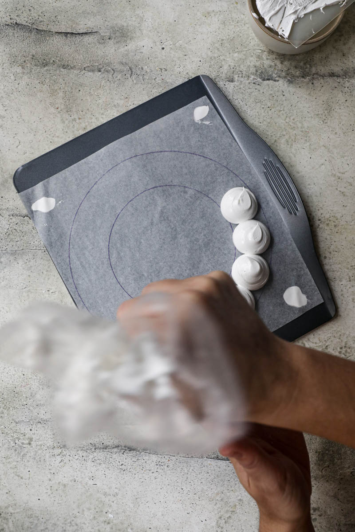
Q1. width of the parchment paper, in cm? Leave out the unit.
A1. 26.1

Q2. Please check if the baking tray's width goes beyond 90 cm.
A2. No.

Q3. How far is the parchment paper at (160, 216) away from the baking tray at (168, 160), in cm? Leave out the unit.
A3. 7.0

